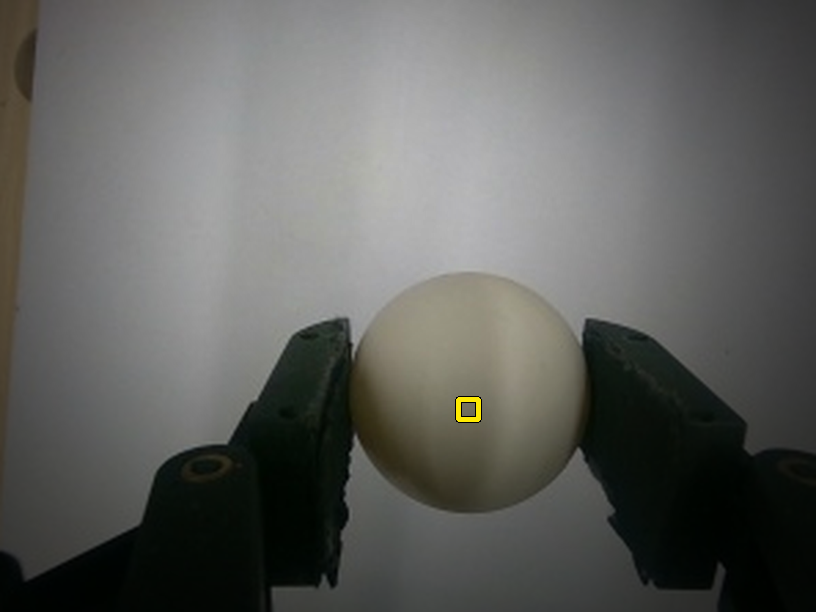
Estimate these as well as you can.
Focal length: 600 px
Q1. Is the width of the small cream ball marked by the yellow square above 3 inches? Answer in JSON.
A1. {"result": false}

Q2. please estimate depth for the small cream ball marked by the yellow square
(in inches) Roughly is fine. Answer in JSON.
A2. {"result_in": 3}

